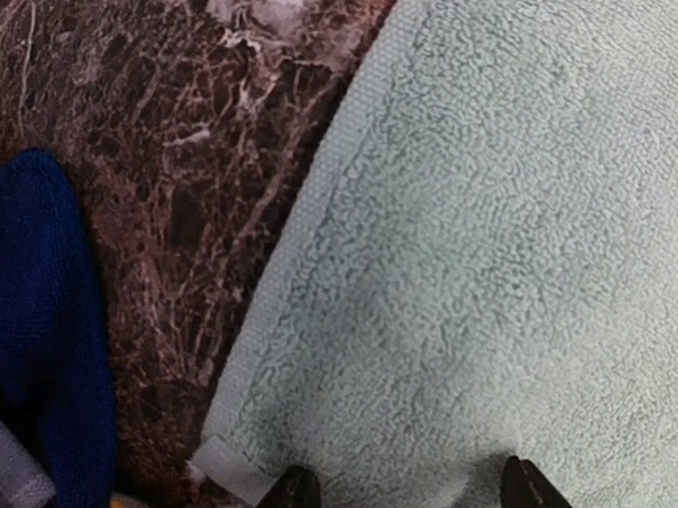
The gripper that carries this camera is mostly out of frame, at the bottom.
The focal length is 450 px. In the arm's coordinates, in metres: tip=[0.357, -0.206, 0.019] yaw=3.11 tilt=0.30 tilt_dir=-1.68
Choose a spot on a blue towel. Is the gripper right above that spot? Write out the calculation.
Blue towel: pixel (50, 337)
Going straight down, the gripper lands at: (410, 474)
Gap right in the picture ≈ -0.085 m
Gap up in the picture ≈ 0.034 m
Picture right, in the arm's axes = (cos(yaw), sin(yaw)) = (cos(3.11), sin(3.11)) = (-1.000, 0.032)
Picture up, in the arm's axes = (-sin(yaw), cos(yaw)) = (-0.032, -1.000)
Move = gap right × picture right + gap up × picture up = -0.085 × (-1.000, 0.032) + 0.034 × (-0.032, -1.000) = (0.084, -0.037) m
Target = tip + move = (0.357, -0.206) + (0.084, -0.037) = (0.441, -0.243) m
Length of the move = √(0.084² + (-0.037)²) = 0.092 m
Lined up (within 0.02 m)? 0.092 ≥ 0.02, so no
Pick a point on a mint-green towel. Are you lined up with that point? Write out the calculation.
Mint-green towel: pixel (551, 255)
Going straight down, the gripper lands at: (410, 474)
Gap right in the picture ≈ 0.030 m
Gap up in the picture ≈ 0.051 m
Picture right, in the arm's axes = (cos(yaw), sin(yaw)) = (cos(3.11), sin(3.11)) = (-1.000, 0.032)
Picture up, in the arm's axes = (-sin(yaw), cos(yaw)) = (-0.032, -1.000)
Move = gap right × picture right + gap up × picture up = 0.030 × (-1.000, 0.032) + 0.051 × (-0.032, -1.000) = (-0.032, -0.050) m
Target = tip + move = (0.357, -0.206) + (-0.032, -0.050) = (0.325, -0.256) m
Length of the move = √((-0.032)² + (-0.050)²) = 0.059 m
Lined up (within 0.02 m)? 0.059 ≥ 0.02, so no
